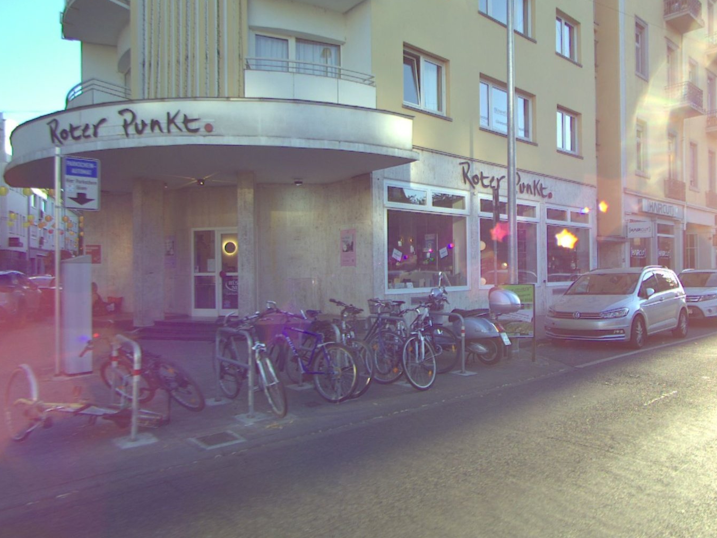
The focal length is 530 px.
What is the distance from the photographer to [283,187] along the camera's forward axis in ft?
43.0

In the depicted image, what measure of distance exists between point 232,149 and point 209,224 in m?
3.91

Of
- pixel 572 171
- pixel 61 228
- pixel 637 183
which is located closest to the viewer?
pixel 61 228

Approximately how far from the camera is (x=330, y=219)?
515 inches

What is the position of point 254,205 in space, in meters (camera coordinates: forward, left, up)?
(13.02, 2.58, 1.51)

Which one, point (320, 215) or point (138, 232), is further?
point (320, 215)

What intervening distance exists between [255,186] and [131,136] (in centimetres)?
396

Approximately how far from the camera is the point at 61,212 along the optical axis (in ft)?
24.7

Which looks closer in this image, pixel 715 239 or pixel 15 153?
pixel 15 153

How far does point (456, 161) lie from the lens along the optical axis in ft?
45.5

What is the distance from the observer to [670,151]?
2402cm

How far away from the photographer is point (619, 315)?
10916mm

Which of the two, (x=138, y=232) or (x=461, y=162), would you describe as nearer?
(x=138, y=232)

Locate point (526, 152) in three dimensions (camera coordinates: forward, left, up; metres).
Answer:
(16.10, -5.13, 3.43)

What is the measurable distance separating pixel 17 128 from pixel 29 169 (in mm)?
845

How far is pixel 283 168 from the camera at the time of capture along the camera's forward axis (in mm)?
11389

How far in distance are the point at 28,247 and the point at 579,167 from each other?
55070mm

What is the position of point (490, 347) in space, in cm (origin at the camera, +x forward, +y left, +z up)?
(831, -206, -118)

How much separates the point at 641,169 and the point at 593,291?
1320cm

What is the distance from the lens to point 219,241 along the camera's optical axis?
524 inches

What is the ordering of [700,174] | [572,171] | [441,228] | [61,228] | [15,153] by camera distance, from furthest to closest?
[700,174] > [441,228] > [572,171] > [15,153] > [61,228]

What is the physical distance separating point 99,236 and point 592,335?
483 inches

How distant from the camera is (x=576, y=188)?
1812 centimetres
